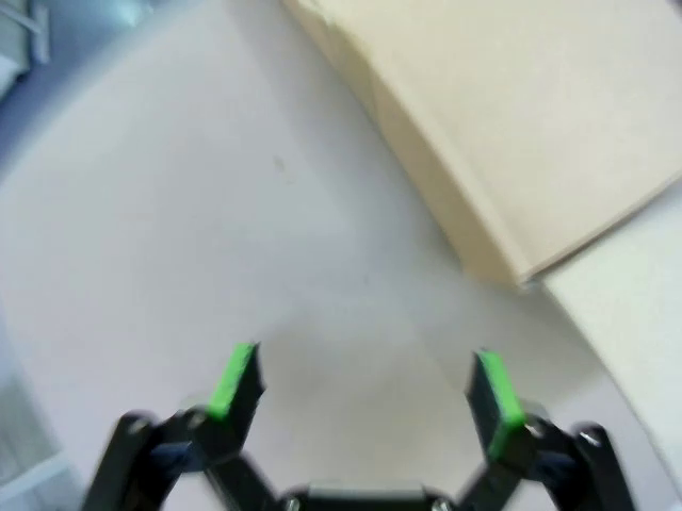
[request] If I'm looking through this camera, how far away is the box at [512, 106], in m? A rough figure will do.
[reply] That's 0.12 m.
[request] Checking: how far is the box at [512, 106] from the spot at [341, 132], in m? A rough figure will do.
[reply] Estimated: 0.13 m.
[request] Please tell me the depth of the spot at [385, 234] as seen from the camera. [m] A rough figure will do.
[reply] Looks like 0.23 m.
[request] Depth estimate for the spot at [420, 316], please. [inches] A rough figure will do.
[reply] Roughly 9 in from the viewpoint.
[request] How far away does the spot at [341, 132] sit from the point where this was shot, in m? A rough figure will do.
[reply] Estimated at 0.24 m.
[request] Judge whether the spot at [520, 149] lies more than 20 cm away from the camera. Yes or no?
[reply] No
